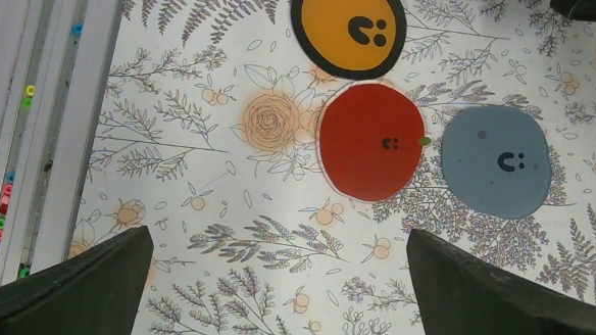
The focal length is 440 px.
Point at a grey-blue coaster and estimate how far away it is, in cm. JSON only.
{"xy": [496, 166], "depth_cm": 32.4}
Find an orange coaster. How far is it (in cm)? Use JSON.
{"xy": [349, 24], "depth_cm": 32.2}
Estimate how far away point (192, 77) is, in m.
0.312
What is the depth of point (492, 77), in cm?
32.9
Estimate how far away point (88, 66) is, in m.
0.320
